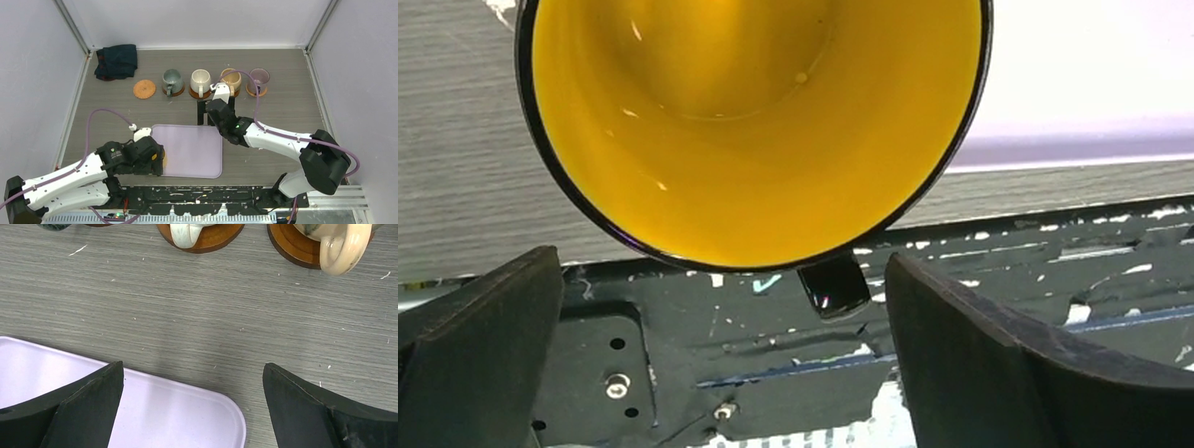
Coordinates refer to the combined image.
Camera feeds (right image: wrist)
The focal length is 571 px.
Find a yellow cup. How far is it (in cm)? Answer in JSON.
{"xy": [751, 51], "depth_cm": 17.8}
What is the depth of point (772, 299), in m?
0.240
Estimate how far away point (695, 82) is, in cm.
18.0
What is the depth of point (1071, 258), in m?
0.253
